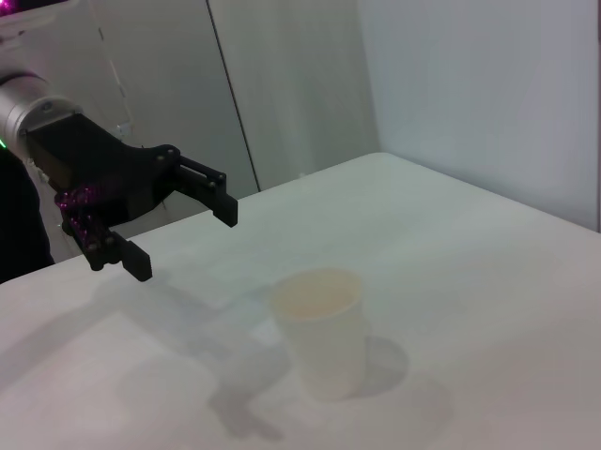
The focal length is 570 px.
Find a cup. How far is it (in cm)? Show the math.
Position in the image: (315, 304)
Edge pixels: (312, 271), (328, 400)
Apparent size = √((328 − 312)² + (400 − 271)²) = 130 px
Actual size ≈ 9.9 cm
Depth = focal length × actual size / apparent size = 570 × 9.9 / 130 = 43.4 cm
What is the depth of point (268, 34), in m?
1.510
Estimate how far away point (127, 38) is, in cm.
184.3
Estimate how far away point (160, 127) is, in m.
1.974
